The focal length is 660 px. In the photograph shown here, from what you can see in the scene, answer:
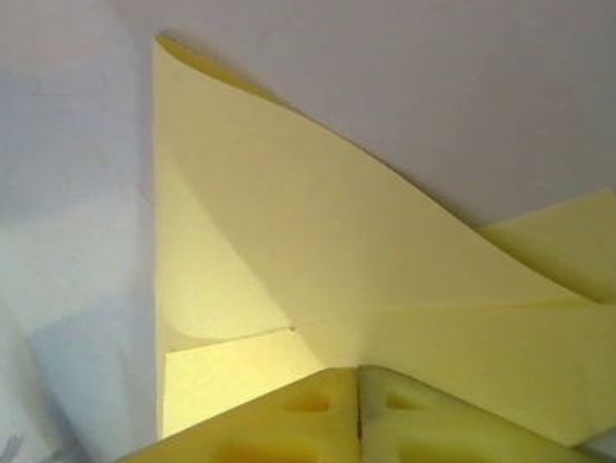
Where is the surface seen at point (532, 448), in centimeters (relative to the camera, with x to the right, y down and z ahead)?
(2.3, 2.2, 6.9)

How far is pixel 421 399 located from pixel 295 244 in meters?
0.027

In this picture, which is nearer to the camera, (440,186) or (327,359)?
(440,186)

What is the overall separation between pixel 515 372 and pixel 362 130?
0.108 ft

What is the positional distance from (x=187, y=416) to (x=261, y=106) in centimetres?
7.5

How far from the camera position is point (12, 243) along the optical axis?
213 millimetres

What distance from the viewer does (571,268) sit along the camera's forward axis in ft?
0.212

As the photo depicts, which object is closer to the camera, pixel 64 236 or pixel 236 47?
pixel 236 47

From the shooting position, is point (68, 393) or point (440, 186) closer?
point (440, 186)

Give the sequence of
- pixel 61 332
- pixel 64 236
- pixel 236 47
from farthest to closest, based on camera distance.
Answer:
pixel 61 332 → pixel 64 236 → pixel 236 47

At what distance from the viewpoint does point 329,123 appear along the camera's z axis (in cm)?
8.4

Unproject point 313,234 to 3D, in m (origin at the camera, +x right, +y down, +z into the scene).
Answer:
(0.001, 0.000, 0.090)

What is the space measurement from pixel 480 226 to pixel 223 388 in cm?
6.9

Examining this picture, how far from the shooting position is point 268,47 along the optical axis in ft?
0.286

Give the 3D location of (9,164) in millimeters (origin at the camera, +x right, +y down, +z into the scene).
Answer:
(-83, -19, 188)

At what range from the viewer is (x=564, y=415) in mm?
71

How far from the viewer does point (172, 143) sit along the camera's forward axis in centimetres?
10.9

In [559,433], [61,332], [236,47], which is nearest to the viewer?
[559,433]

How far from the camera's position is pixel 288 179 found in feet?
0.298

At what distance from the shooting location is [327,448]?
2.83 inches

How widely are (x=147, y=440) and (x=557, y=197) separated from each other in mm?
146

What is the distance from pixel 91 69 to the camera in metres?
0.129
